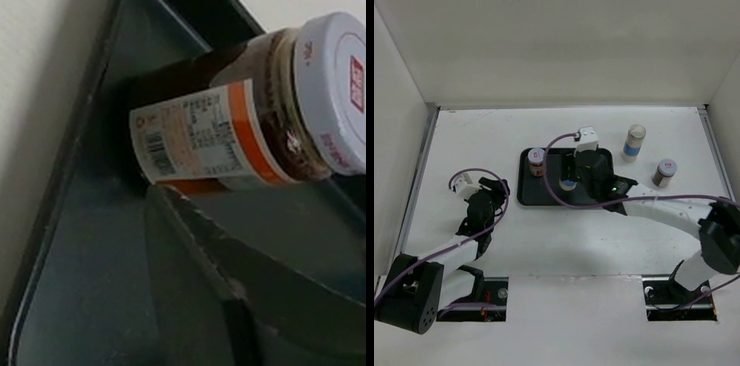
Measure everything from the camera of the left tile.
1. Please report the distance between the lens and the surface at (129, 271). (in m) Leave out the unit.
0.292
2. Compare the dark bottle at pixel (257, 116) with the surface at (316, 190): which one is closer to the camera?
dark bottle at pixel (257, 116)
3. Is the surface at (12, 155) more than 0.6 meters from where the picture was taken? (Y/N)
N
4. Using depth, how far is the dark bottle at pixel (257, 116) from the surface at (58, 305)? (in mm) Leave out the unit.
102
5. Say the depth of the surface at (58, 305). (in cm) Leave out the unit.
25.6
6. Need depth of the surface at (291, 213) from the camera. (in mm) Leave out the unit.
415
